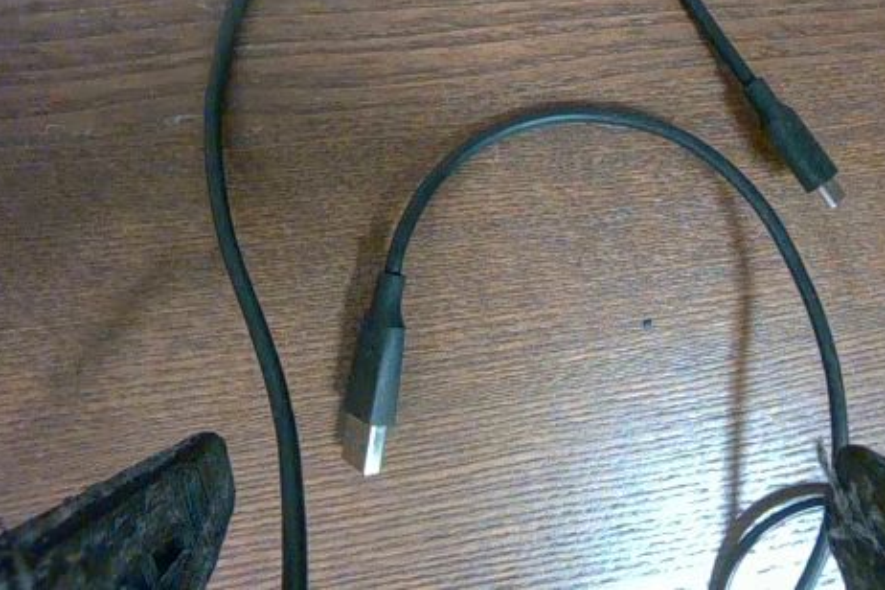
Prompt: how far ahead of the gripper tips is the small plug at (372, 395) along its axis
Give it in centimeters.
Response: 5.5 centimeters.

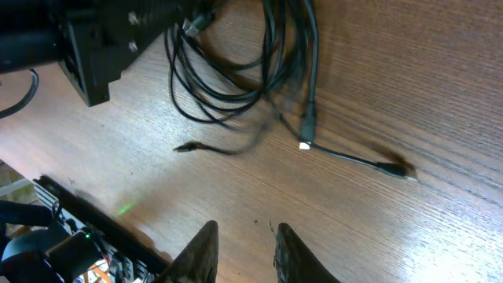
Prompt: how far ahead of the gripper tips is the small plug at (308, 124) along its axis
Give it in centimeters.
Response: 12.2 centimeters.

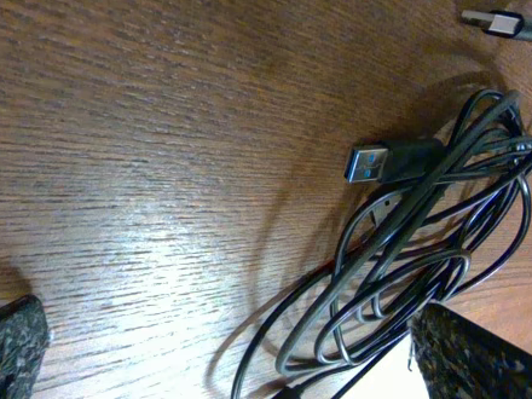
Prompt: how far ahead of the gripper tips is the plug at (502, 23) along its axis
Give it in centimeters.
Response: 7.7 centimeters.

